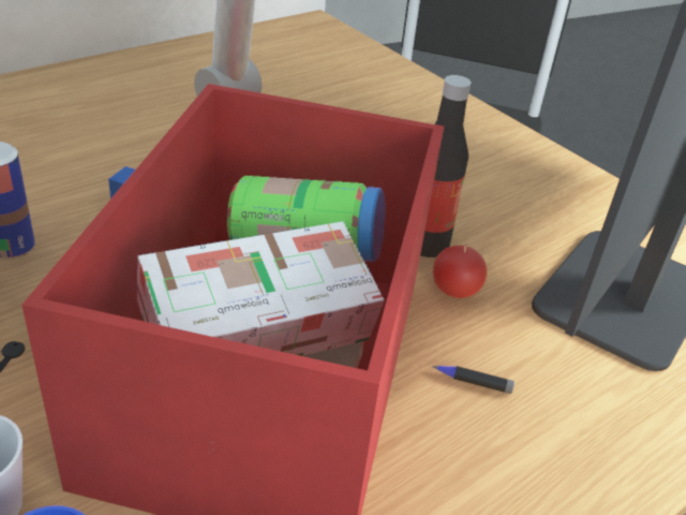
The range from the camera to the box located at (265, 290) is 661 mm.
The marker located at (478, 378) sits 826 mm from the camera.
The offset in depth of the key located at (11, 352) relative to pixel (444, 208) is -149 mm.
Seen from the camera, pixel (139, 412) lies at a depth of 601 mm.
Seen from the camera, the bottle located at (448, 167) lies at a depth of 923 mm.
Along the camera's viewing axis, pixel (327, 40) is 1528 mm out.
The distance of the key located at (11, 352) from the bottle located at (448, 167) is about 523 mm.
